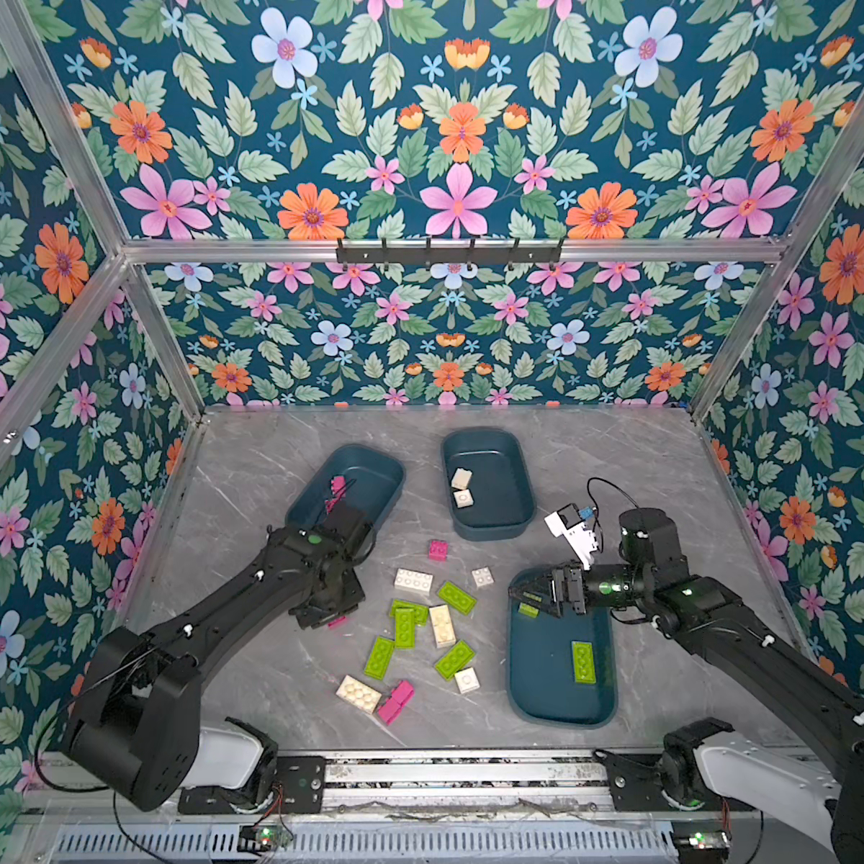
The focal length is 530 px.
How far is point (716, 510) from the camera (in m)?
1.047
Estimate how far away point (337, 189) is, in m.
0.874
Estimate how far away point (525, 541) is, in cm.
100.0
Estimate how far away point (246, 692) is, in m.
0.836
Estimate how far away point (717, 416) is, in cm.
119.8
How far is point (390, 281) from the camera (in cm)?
101.2
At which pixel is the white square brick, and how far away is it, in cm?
(461, 477), 108.0 cm
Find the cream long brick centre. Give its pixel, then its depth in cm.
(442, 624), 89.7 cm
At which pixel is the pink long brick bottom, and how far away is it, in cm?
(390, 709), 79.7 cm
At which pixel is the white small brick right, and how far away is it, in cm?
(482, 577), 94.8 cm
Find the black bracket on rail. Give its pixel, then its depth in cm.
(383, 254), 93.4 cm
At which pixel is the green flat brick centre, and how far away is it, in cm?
(421, 613), 91.2 cm
